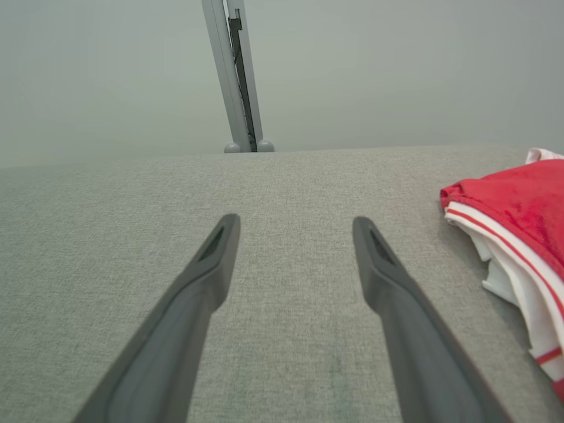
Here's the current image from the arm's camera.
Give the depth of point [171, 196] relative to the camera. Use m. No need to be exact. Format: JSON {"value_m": 0.30}
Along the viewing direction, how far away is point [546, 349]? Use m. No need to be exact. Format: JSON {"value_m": 0.14}
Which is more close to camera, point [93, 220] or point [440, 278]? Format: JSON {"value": "point [440, 278]"}
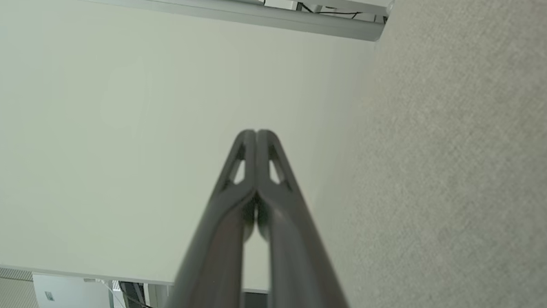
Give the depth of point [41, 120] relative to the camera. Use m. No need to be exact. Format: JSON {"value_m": 0.75}
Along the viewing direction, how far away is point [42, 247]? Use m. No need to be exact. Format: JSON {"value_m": 1.01}
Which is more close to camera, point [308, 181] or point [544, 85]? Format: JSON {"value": "point [544, 85]"}
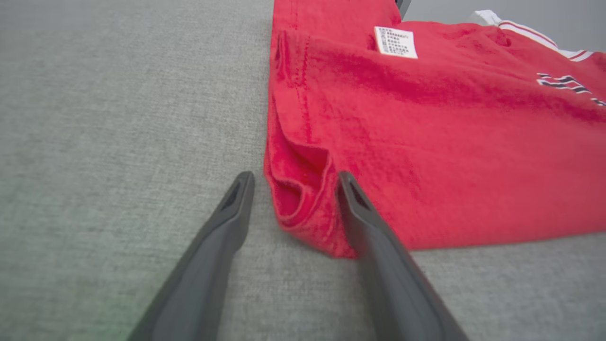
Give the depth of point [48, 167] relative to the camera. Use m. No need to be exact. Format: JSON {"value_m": 0.09}
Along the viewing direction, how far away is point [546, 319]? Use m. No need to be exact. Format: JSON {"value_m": 0.08}
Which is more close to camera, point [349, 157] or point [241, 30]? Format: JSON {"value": "point [349, 157]"}
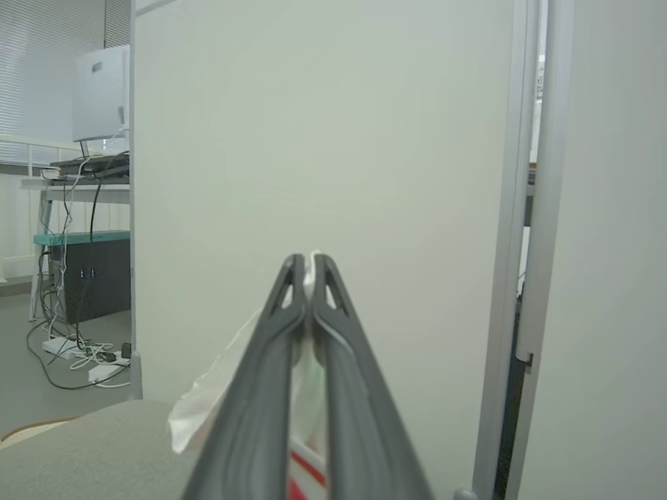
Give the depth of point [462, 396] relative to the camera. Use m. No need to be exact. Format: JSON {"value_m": 0.60}
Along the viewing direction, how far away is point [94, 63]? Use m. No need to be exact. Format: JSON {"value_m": 1.10}
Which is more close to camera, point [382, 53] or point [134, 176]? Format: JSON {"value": "point [382, 53]"}
